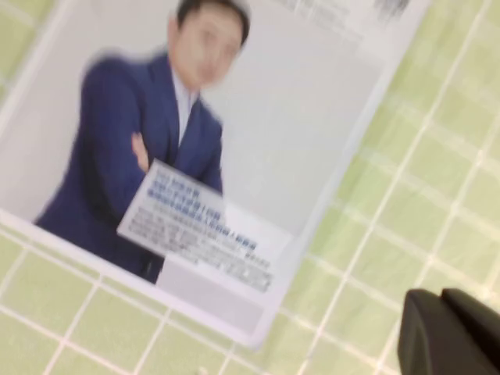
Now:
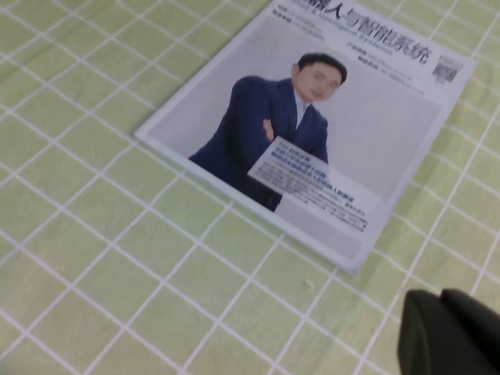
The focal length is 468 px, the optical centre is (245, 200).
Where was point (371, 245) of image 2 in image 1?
[276, 306]
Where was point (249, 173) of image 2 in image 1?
[120, 230]
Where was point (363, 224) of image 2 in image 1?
[267, 281]
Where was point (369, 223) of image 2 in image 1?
[275, 278]
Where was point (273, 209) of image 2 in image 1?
[153, 280]
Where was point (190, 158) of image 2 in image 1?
[35, 221]
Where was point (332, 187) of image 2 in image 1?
[229, 231]
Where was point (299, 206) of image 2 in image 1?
[187, 269]
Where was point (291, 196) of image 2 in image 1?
[177, 256]
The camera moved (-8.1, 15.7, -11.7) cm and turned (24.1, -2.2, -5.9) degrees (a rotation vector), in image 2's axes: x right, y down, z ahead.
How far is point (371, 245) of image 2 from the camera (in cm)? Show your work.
Same point in image 1: (276, 306)
Lens distortion: small
With the camera's turn undone = (276, 306) rotated by (-24.1, 2.2, 5.9) degrees = (278, 556)
Parallax in y = 556 - 245 = 311 px
Pixels from centre = 556 - 200 = 356 px
Depth = (focal length * move down - pixels from centre * move ahead) / parallax = (468 * 15.7 - 356 * (-11.7)) / 311 = (7347.6 - (-4165.2)) / 311 = 11512.8 / 311 = 37.0 cm
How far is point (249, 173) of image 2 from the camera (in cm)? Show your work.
Same point in image 1: (120, 230)
Lens distortion: small
With the camera's turn undone = (120, 230) rotated by (-24.1, 2.2, 5.9) degrees = (112, 430)
Parallax in y = 430 - 173 = 257 px
Pixels from centre = 430 - 200 = 230 px
Depth = (focal length * move down - pixels from centre * move ahead) / parallax = (468 * 15.7 - 230 * (-11.7)) / 257 = (7347.6 - (-2691)) / 257 = 10038.6 / 257 = 39.1 cm
